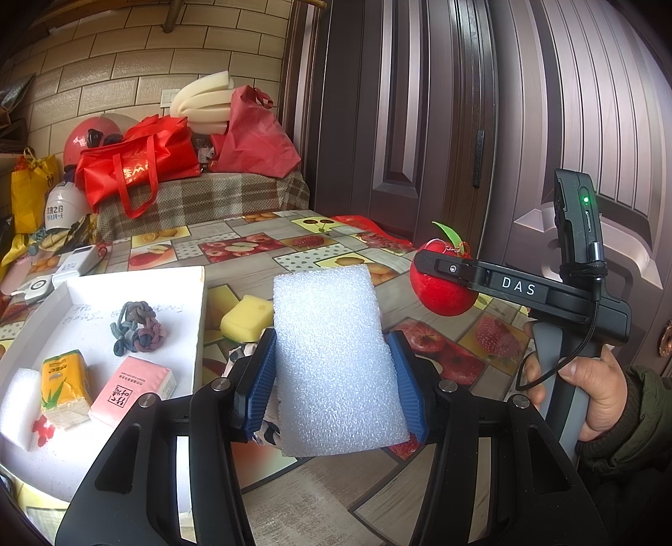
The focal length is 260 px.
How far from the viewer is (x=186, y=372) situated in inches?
7.61

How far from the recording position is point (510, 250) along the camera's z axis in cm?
57.7

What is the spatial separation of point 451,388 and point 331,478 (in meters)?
0.121

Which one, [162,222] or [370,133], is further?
[370,133]

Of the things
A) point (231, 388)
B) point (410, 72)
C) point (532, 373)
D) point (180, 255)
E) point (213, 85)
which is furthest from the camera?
point (410, 72)

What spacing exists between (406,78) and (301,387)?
969 millimetres

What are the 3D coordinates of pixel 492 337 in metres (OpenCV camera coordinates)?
(0.202, 0.079, 0.277)

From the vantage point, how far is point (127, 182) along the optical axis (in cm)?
51.0

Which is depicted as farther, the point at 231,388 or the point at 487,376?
the point at 487,376

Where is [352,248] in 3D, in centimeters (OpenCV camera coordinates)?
(4.0, -5.5, 52.9)

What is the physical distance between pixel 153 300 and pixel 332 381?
299 millimetres

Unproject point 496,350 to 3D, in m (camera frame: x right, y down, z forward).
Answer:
(0.194, 0.089, 0.253)

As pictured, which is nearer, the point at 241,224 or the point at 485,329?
the point at 485,329

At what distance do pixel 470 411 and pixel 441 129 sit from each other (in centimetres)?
81.0

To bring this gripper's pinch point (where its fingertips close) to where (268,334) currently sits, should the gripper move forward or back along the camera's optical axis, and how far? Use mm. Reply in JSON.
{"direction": "back", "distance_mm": 21}

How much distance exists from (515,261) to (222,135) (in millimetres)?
1011

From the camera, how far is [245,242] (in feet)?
1.699

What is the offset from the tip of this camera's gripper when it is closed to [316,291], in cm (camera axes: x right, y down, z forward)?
(-0.7, -2.7, -0.8)

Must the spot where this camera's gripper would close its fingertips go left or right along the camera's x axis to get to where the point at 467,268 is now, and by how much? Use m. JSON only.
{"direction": "right", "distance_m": 0.086}

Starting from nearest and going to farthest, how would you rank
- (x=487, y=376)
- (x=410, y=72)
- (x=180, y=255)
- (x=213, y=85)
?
(x=487, y=376) < (x=180, y=255) < (x=213, y=85) < (x=410, y=72)

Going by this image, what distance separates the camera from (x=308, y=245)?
51.7 cm

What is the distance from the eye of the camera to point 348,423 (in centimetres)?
9.0

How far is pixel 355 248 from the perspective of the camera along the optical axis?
1.740 feet

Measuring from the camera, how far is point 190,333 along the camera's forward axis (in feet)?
0.800

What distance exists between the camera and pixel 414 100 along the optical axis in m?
0.692

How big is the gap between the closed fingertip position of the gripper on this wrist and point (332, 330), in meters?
0.021

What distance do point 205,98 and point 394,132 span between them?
655 mm
